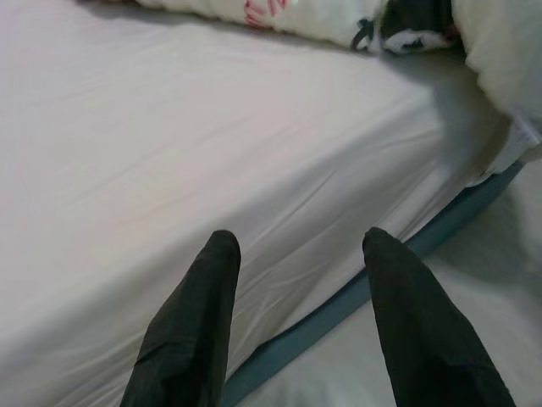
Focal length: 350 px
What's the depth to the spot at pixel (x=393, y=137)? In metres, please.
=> ~0.271 m
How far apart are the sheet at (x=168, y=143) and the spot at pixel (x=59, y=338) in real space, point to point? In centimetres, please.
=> ~14.6 cm
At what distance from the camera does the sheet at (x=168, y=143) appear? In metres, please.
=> ~0.264 m
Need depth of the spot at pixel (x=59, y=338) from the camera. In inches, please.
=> ~7.6 in
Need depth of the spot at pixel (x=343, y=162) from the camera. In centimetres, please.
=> ~25.7 cm
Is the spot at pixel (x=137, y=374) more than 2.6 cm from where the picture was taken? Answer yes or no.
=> yes
